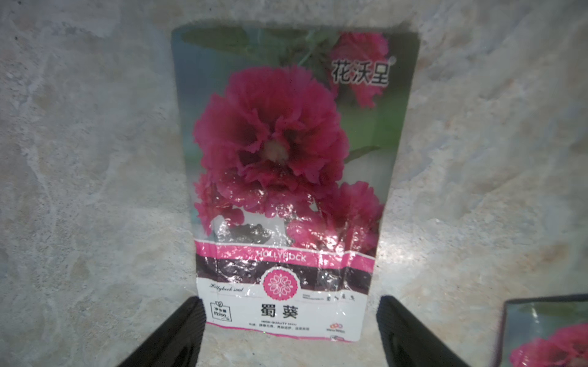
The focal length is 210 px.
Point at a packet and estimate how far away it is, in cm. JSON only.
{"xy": [292, 101], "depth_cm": 10.4}
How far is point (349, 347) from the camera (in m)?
0.156
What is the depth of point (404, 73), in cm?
9.9
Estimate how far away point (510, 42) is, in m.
0.093
